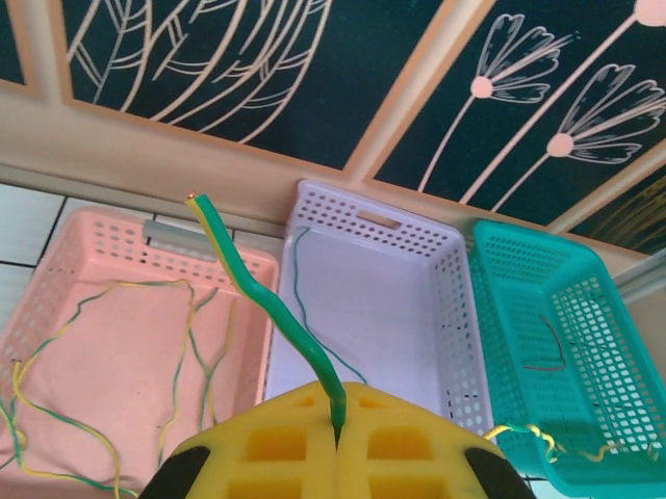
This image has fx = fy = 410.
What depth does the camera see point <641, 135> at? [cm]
About 49.5 centimetres.
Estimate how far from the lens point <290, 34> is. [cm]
About 37.9 centimetres.
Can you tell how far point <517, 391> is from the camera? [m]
About 0.463 metres.
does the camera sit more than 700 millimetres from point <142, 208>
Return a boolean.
False
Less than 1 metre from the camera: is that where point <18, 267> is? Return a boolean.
True
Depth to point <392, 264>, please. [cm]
About 62.4 centimetres.
